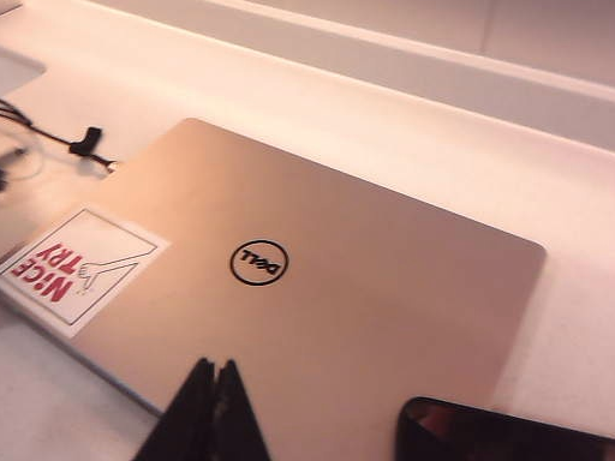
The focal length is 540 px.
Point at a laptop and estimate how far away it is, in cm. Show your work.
Position in the image: (354, 298)
Endpoints: (57, 222), (495, 384)
Span in the image = sqrt((495 - 57)^2 + (384 - 222)^2) = 467 px
Real span: about 31.2 cm
Distance = focal length * real span / span in the image = 540 * 31.2 / 467 = 36.1 cm
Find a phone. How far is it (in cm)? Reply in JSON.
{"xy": [437, 430], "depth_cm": 27.9}
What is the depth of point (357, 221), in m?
0.395
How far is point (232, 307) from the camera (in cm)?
34.3
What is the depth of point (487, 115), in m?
0.522
